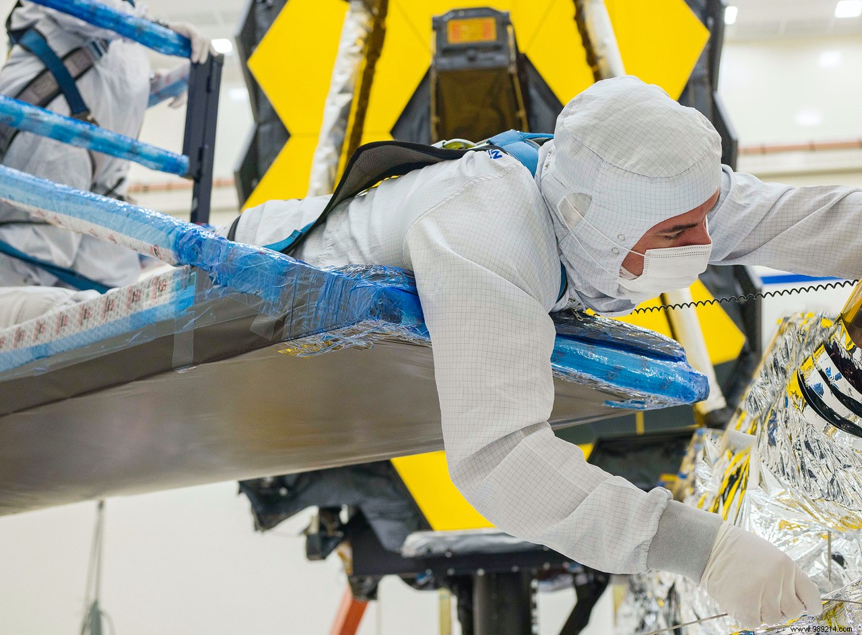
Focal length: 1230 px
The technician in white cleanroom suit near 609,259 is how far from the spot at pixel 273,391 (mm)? 457 mm
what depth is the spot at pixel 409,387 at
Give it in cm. 159.5 cm
